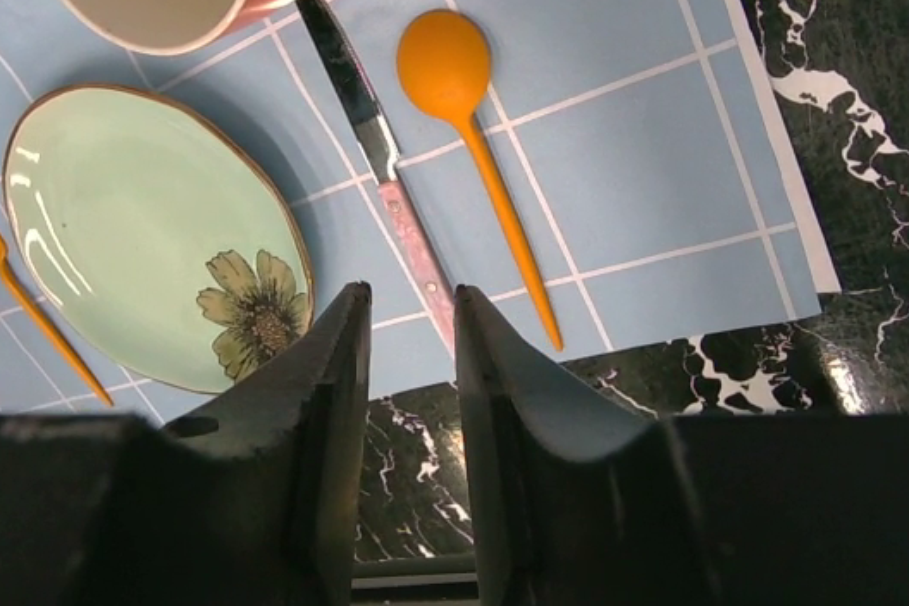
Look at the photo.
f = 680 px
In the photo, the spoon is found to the right of the gripper.
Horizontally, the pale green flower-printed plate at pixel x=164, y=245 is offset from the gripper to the left.
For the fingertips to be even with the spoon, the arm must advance 15 cm.
